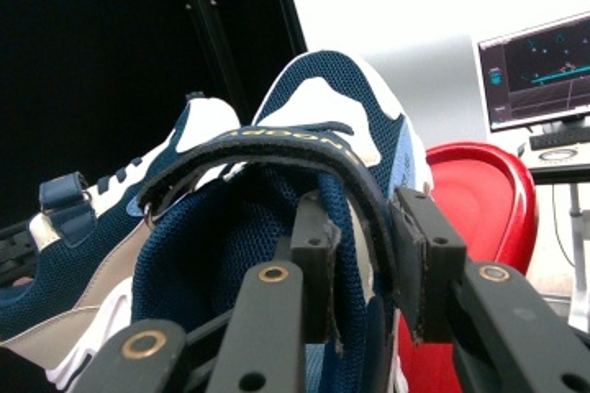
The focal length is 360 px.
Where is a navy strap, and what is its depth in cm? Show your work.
Location: (66, 205)
Endpoints: (58, 179), (77, 245)
Size in the image = √((77 − 58)² + (245 − 179)²) = 69 px
True size ≈ 4.2 cm
Distance = focal length × true size / size in the image = 360 × 4.2 / 69 = 21.9 cm
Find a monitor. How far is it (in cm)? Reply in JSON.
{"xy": [582, 66], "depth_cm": 126.7}
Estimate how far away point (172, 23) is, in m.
1.266
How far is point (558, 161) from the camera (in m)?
1.094
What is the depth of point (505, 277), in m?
0.070
